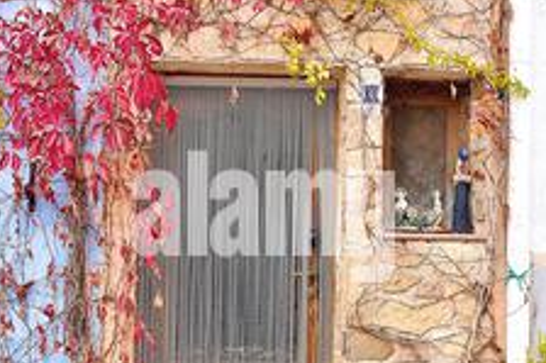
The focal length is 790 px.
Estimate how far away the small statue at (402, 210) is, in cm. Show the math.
Edge pixels: (401, 188), (401, 227)
Real size ≈ 20.9 cm
Apparent size = 227 - 188 = 39 px
Depth = focal length * real size / apparent size = 790 * 20.9 / 39 = 423.4 cm
